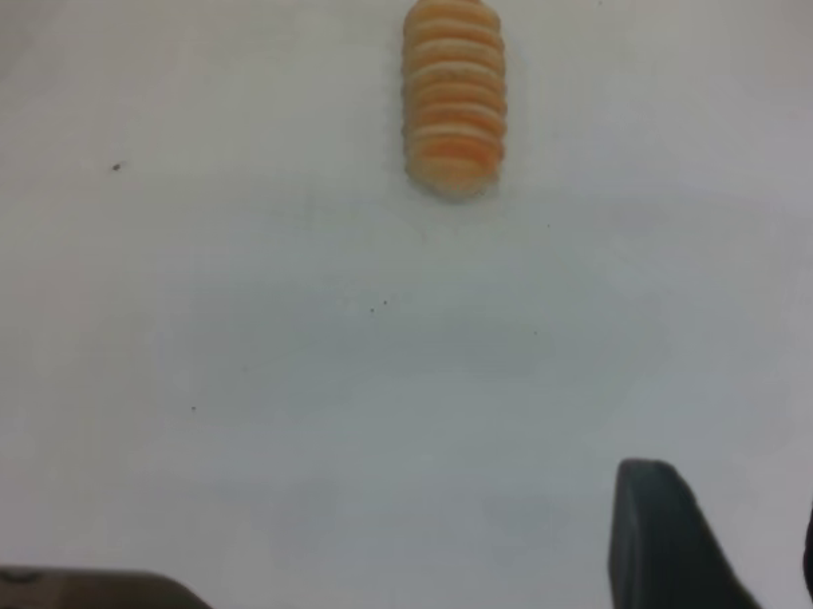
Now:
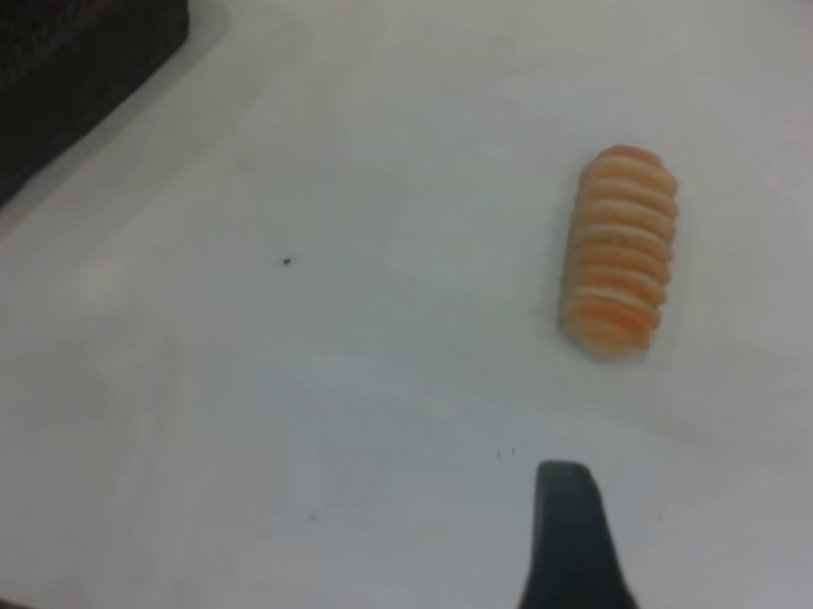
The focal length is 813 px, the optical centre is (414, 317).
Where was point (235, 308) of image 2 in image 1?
[69, 221]
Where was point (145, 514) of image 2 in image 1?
[13, 443]
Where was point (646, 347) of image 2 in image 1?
[496, 178]
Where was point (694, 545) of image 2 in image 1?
[571, 352]
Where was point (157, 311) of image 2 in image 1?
out of view
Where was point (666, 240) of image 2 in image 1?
[496, 71]
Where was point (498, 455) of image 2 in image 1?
[371, 310]
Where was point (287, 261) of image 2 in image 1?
[116, 167]
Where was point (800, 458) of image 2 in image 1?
[655, 253]
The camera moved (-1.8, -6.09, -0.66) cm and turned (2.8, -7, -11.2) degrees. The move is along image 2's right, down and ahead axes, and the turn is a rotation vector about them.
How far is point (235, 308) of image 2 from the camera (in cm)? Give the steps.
Same point in image 1: (69, 221)
Lens distortion: small
Corrected for the turn = (69, 221) rotated by (-2.8, 7, 11.2) degrees = (202, 211)
Shift in y = 211 - 308 = -97 px
Pixels from centre = 211 - 317 = -106 px
Depth = (focal length × move down - pixels from centre × move ahead) / shift = (813 × (-6.09) - (-106) × (-0.66)) / (-97) = (-4951.17 - 69.96) / (-97) = -5021.13 / (-97) = 51.8 cm
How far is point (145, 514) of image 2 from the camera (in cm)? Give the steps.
Same point in image 1: (13, 443)
Lens distortion: small
Corrected for the turn = (13, 443) rotated by (-2.8, 7, 11.2) degrees = (108, 409)
Shift in y = 409 - 514 = -105 px
Pixels from centre = 409 - 317 = 92 px
Depth = (focal length × move down - pixels from centre × move ahead) / shift = (813 × (-6.09) - 92 × (-0.66)) / (-105) = (-4951.17 - (-60.72)) / (-105) = -4890.45 / (-105) = 46.6 cm
